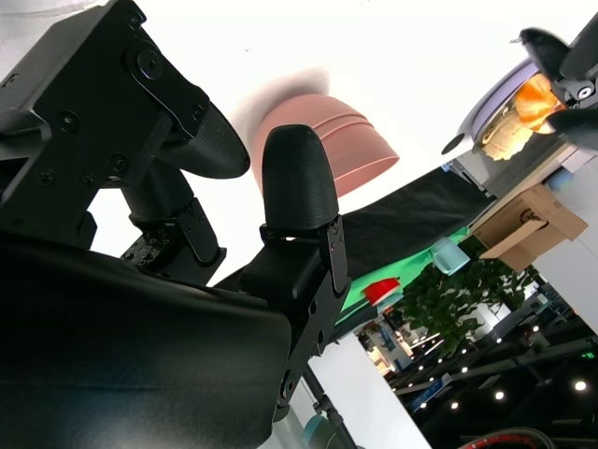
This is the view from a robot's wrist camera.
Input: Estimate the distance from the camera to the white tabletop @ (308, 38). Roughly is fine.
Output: ~294 millimeters
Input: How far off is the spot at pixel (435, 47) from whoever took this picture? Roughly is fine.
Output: ~423 millimeters
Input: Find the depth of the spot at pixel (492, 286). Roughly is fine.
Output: ~4059 millimeters
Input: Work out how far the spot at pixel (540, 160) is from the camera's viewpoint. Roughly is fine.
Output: ~1694 millimeters
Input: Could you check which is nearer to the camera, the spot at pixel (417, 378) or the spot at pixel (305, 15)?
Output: the spot at pixel (305, 15)
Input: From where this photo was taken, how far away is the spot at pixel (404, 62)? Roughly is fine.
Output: ~407 millimeters
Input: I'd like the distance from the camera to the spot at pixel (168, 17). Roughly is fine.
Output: ~213 millimeters
